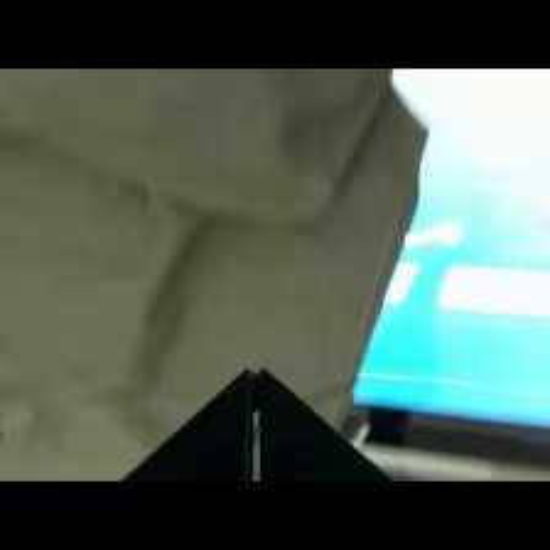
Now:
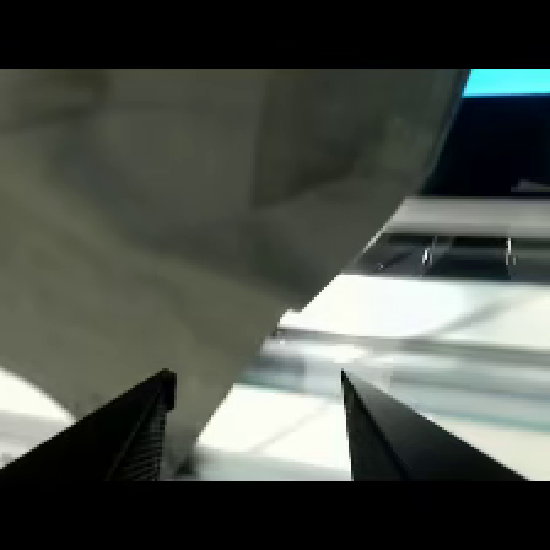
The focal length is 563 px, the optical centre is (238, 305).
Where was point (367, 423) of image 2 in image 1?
on the gripper
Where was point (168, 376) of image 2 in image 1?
on the gripper
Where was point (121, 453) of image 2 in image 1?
on the gripper
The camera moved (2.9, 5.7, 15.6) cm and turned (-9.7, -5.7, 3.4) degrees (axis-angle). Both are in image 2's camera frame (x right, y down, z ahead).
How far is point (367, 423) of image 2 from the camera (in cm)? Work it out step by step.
Same point in image 1: it moves with the camera, so can't triangulate
Depth by eye ≈ 13.7 cm
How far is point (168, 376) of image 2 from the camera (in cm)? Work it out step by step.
Same point in image 1: it moves with the camera, so can't triangulate
Depth by eye ≈ 15.8 cm
